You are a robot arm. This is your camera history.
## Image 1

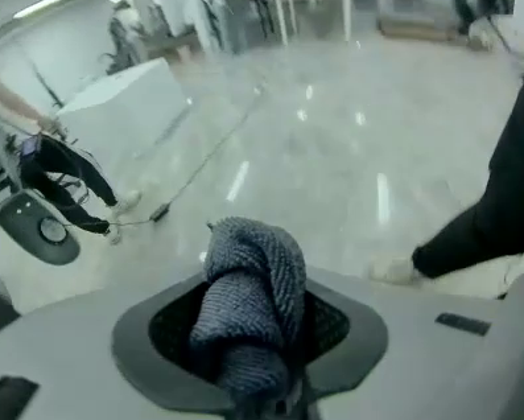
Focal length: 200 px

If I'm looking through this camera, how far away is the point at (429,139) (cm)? 104
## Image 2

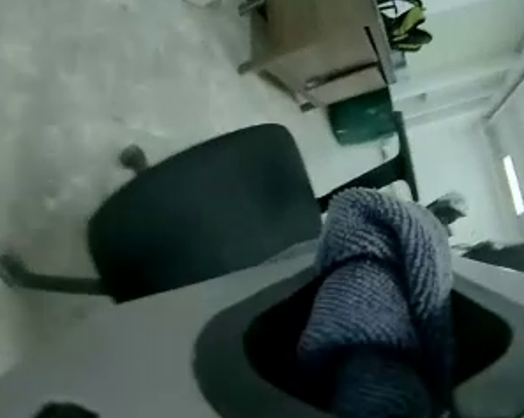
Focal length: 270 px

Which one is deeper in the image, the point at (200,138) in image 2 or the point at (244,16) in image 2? point at (244,16) in image 2
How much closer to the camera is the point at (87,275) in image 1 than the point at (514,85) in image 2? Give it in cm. 150
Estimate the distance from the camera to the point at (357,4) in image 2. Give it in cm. 90
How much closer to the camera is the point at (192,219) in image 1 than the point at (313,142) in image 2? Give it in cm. 94
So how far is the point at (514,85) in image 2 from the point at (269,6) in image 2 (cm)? 417
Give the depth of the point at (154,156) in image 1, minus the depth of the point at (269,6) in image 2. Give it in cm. 31
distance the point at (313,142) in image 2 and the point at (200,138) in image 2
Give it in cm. 122
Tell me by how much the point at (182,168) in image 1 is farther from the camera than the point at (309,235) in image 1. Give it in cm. 42
